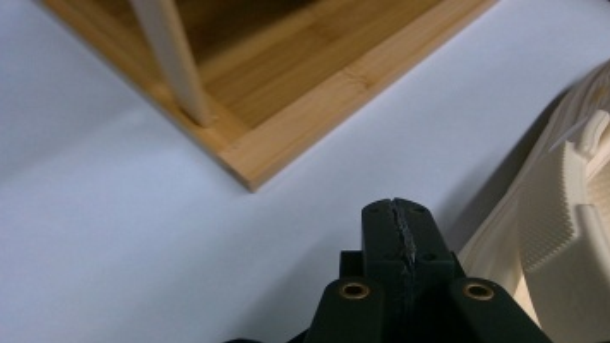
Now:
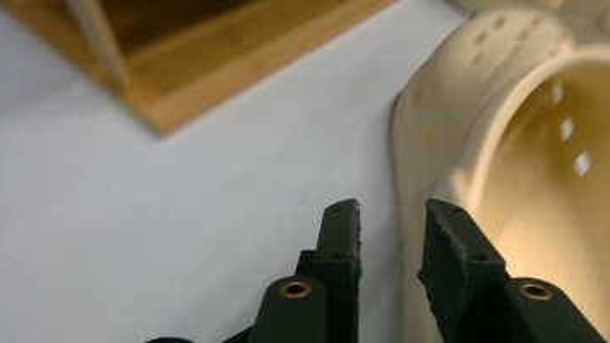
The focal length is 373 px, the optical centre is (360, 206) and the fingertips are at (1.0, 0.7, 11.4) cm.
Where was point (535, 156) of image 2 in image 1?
out of view
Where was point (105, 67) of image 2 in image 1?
[177, 94]
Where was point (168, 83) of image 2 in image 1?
[256, 107]
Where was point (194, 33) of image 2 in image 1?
[278, 30]
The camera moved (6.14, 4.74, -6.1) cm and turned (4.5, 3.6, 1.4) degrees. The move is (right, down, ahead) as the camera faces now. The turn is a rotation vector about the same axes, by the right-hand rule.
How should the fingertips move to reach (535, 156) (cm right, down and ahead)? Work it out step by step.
Same point in image 1: out of view, so can't triangulate
Estimated depth ≈ 21.3 cm
Right of the camera = (x - centre x) · depth / focal length = (535 - 360) · 21.3 / 373 = 10.0 cm
Down from the camera = (y - centre y) · depth / focal length = (156 - 206) · 21.3 / 373 = -2.9 cm
Offset = (right, down, depth) - fingertips = (10.0, -2.9, 21.3) - (1.0, 0.7, 11.4) = (9.0, -3.6, 9.9) cm
Between the fingers? no
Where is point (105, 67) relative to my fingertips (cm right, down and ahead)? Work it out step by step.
Same point in image 1: (177, 94)
Lens distortion: small
Without the rotation = (177, 94) rotated by (-4.5, -3.6, -1.4) degrees = (149, 127)
Disparity in y = 127 - 67 = 60 px
Pixels from centre = 127 - 206 = -79 px
Depth = (focal length · move down - pixels from centre · move ahead) / disparity = (373 · 4.74 - (-79) · (-6.1)) / 60 = (1768.02 - 481.9) / 60 = 1286.12 / 60 = 21.4 cm
Right of the camera = (x - centre x) · depth / focal length = (105 - 360) · 21.4 / 373 = -14.6 cm
Down from the camera = (y - centre y) · depth / focal length = (67 - 206) · 21.4 / 373 = -8.0 cm
Offset = (right, down, depth) - fingertips = (-14.6, -8.0, 21.4) - (1.0, 0.7, 11.4) = (-15.6, -8.7, 10.0) cm
Between the fingers? no
